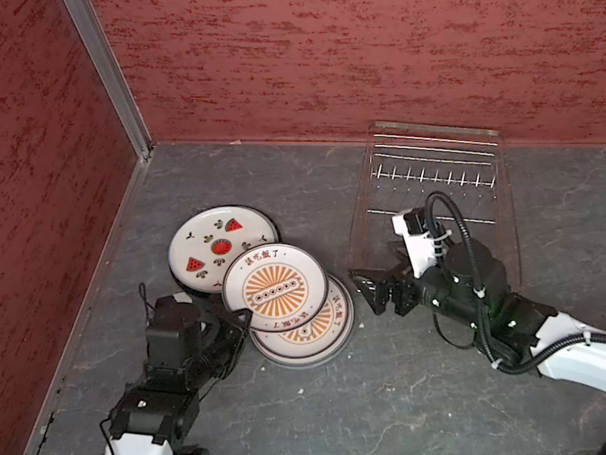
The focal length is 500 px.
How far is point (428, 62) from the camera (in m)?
1.09
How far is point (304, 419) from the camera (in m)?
0.84
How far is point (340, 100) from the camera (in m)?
1.17
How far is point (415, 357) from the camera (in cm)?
90.4
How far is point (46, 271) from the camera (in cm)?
89.7
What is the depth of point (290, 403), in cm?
85.0
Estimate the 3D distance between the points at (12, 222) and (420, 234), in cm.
65.3
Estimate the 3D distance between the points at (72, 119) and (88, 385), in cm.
49.7
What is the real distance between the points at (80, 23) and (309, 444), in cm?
90.0
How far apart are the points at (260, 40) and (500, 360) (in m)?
0.78
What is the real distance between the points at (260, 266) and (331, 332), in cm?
17.2
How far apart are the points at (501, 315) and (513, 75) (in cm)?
65.5
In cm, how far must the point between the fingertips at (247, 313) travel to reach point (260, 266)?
9.5
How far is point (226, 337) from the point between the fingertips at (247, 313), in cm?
10.3
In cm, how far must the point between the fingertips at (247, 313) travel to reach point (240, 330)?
11.4
